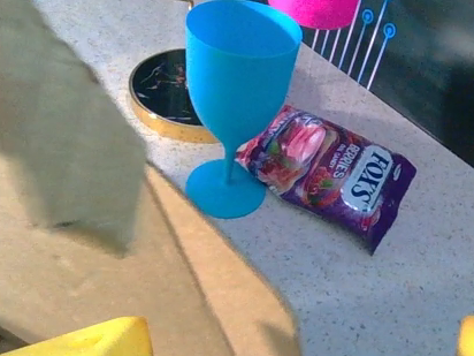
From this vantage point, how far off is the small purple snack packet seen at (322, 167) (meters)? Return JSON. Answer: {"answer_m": 0.435}
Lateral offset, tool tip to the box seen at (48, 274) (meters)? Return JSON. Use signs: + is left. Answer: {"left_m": 0.090}
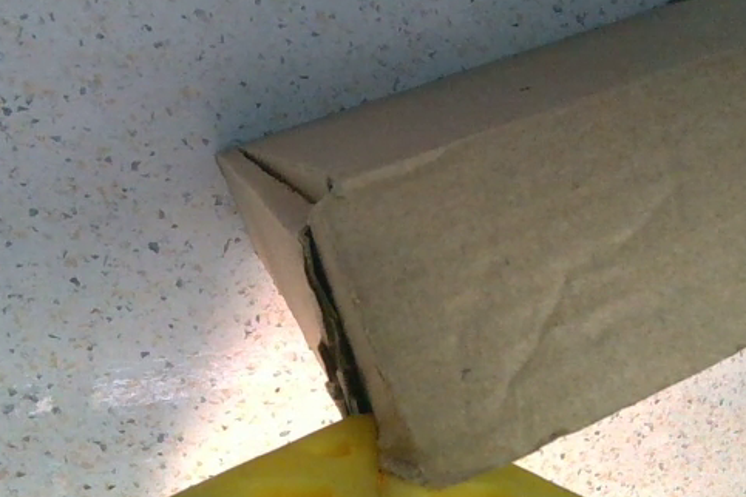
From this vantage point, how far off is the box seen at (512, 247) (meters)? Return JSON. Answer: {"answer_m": 0.086}
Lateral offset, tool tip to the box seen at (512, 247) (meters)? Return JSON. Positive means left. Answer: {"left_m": -0.019}
